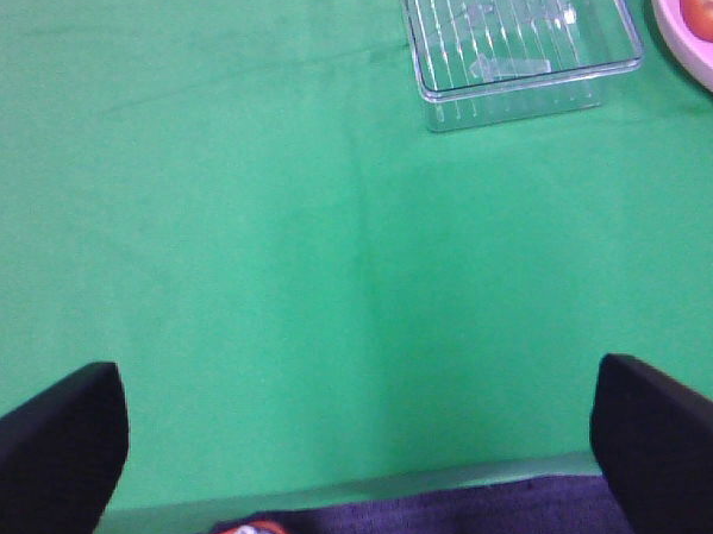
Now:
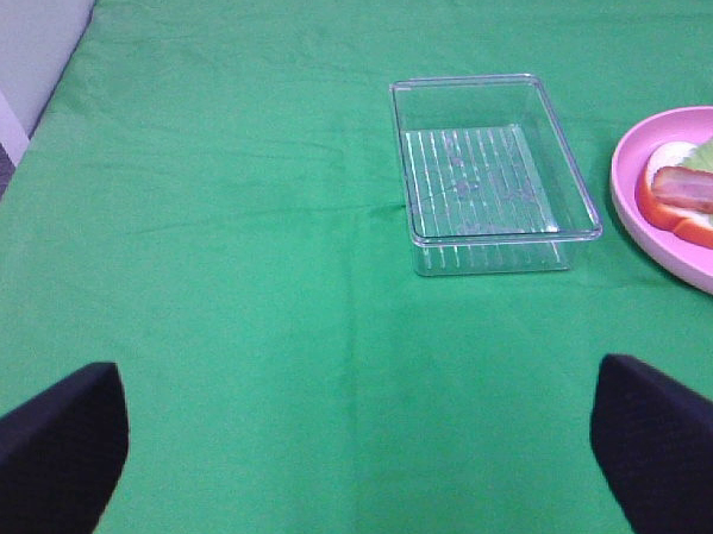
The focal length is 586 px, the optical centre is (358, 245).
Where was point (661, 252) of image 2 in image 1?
[709, 74]
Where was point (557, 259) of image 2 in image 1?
[589, 95]
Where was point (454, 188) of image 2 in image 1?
[464, 14]
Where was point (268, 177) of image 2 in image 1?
[244, 25]
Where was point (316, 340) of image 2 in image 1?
[324, 219]
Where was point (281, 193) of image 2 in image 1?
[262, 44]
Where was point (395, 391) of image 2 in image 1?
[415, 267]
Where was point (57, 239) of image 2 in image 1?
[21, 129]
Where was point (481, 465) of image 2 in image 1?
[510, 335]
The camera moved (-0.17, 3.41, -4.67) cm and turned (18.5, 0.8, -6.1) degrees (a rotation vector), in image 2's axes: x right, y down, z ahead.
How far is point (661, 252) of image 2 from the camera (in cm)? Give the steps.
In image 1: (709, 74)
Lens distortion: small
Corrected for the turn = (709, 74) rotated by (-18.5, -0.8, 6.1) degrees = (693, 304)
Disparity in y = 304 − 252 = 52 px
Pixels from centre = 304 − 245 = 59 px
Depth = (focal length × move down − pixels from centre × move ahead) ÷ disparity = (586 × 3.41 − 59 × (-4.67)) ÷ 52 = (1998.26 − (-275.53)) ÷ 52 = 2273.79 ÷ 52 = 43.7 cm
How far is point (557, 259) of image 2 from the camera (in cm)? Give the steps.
In image 1: (589, 95)
Lens distortion: small
Corrected for the turn = (589, 95) rotated by (-18.5, -0.8, 6.1) degrees = (579, 311)
Disparity in y = 311 − 259 = 52 px
Pixels from centre = 311 − 245 = 66 px
Depth = (focal length × move down − pixels from centre × move ahead) ÷ disparity = (586 × 3.41 − 66 × (-4.67)) ÷ 52 = (1998.26 − (-308.22)) ÷ 52 = 2306.48 ÷ 52 = 44.4 cm
